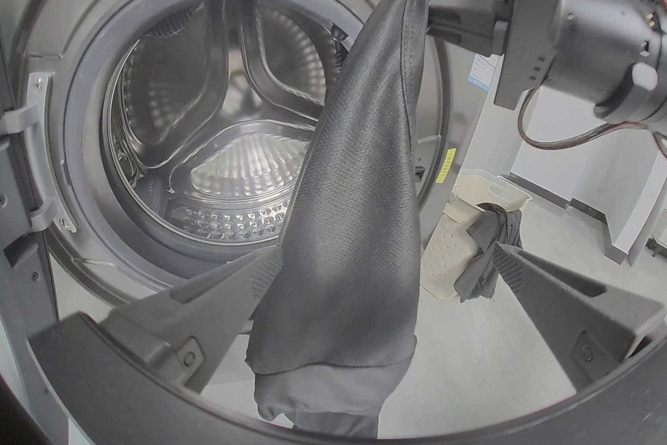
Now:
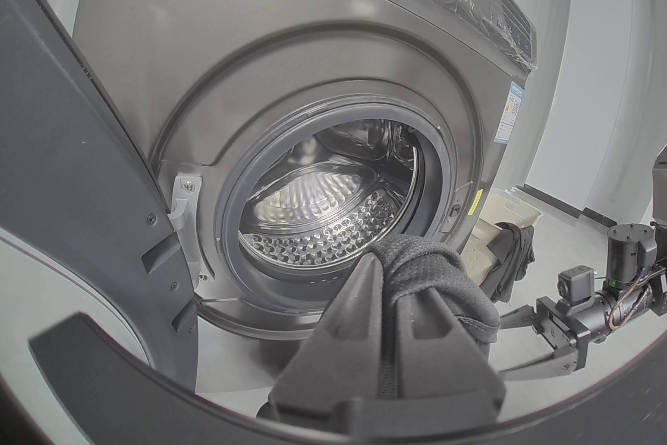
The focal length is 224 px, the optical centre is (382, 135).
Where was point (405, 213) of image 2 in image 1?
hidden
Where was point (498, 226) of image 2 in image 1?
[481, 207]
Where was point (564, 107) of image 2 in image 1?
[552, 94]
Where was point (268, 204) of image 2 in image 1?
[205, 170]
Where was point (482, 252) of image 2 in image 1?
[461, 238]
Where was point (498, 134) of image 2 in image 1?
[474, 72]
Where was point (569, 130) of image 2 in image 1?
[557, 118]
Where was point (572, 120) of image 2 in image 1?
[560, 108]
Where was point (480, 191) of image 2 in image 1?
[452, 150]
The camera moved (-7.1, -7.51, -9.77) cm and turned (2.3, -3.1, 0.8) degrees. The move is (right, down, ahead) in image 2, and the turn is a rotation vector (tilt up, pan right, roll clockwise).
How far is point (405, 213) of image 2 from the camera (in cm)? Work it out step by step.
Match in image 1: hidden, so can't triangulate
Depth by eye ≈ 41.8 cm
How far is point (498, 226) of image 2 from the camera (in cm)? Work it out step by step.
Match in image 1: (481, 207)
Lens distortion: too large to triangulate
Depth by eye ≈ 61.5 cm
